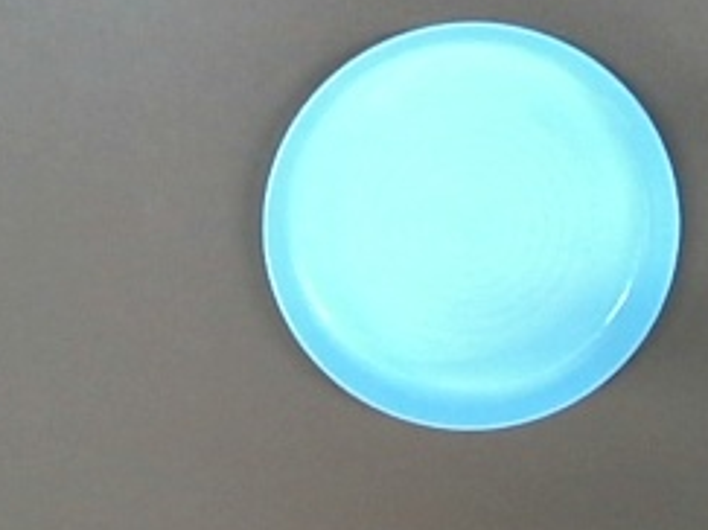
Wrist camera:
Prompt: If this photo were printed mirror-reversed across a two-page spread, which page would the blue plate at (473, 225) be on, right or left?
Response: left

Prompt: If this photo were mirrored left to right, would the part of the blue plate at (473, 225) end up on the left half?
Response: yes

